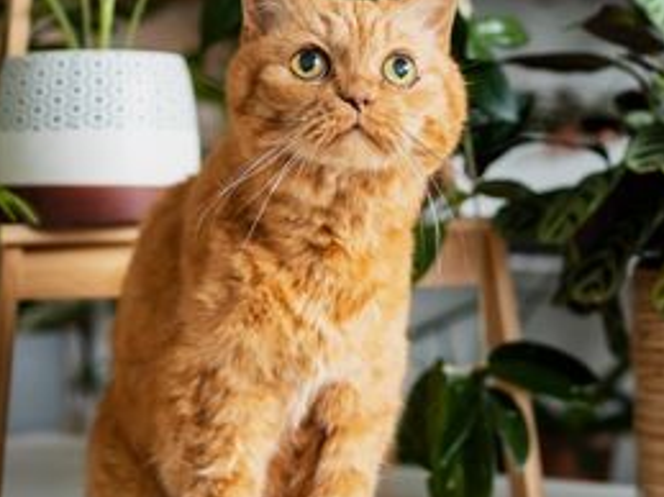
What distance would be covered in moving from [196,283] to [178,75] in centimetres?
37

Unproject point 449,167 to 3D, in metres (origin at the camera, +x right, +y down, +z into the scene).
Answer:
(0.10, -0.07, 1.33)

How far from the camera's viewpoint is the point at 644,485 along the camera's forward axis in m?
1.25

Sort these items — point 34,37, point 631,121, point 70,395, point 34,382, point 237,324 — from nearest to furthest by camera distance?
point 237,324, point 631,121, point 34,37, point 34,382, point 70,395

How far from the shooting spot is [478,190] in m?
1.33

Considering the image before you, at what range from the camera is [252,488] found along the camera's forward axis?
1000 mm

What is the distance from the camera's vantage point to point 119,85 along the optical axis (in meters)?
1.29

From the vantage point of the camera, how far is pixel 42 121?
130cm

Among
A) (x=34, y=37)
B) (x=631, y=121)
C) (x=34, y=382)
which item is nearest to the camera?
(x=631, y=121)

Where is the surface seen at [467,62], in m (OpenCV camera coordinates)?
(0.12, -0.16, 1.31)

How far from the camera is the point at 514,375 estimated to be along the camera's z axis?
4.35 ft

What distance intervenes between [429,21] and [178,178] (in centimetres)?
40

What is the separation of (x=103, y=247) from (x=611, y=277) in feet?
1.50

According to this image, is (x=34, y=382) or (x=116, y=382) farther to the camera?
(x=34, y=382)

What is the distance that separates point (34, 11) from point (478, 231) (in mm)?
658

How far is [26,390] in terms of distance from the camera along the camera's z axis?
8.00 ft

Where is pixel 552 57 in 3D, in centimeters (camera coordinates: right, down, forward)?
(19, -17, 129)

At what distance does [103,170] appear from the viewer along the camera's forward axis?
130 centimetres

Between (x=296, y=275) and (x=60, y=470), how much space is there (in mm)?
896

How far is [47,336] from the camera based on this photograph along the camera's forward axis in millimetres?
2502

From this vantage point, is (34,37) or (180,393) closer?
(180,393)

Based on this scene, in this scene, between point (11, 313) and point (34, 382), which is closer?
point (11, 313)

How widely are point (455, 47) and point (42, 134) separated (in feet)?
1.19
